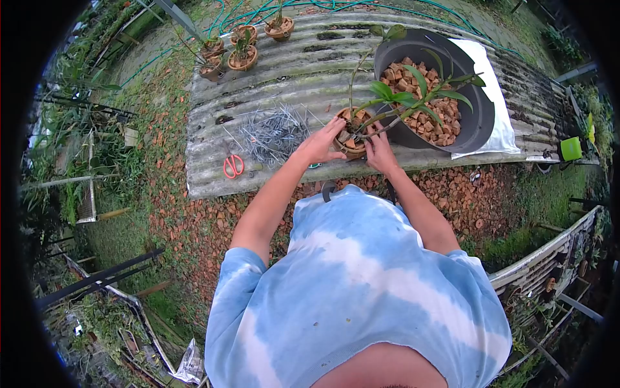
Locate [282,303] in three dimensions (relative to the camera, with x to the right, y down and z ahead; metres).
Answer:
(-0.045, 0.120, 0.202)

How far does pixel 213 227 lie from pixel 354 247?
4.873 ft

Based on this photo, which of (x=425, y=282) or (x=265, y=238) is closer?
(x=425, y=282)

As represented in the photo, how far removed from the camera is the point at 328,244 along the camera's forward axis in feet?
0.971

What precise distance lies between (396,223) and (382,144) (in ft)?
0.877

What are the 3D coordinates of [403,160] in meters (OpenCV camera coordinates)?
(0.356, -0.164, 0.803)

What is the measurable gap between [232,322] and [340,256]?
169 millimetres

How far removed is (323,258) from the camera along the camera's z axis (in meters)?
0.260

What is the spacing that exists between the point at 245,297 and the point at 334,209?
0.248 m

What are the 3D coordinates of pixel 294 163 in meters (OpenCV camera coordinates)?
(-0.069, -0.088, 0.491)

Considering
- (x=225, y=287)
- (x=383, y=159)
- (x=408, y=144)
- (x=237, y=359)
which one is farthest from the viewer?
(x=408, y=144)

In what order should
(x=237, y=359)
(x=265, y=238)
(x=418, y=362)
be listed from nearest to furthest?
(x=418, y=362) → (x=237, y=359) → (x=265, y=238)

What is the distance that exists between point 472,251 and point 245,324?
5.776 feet

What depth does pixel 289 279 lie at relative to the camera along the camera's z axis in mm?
240

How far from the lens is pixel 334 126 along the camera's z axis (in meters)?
0.547

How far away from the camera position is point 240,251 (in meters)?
0.308

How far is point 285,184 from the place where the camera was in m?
0.452

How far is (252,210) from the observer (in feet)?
1.227

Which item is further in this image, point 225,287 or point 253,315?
point 225,287

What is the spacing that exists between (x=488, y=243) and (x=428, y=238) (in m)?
1.533

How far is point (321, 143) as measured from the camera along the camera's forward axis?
0.515 m

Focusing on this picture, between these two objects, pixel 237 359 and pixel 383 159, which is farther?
pixel 383 159

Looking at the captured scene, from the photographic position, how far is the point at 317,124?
807 millimetres
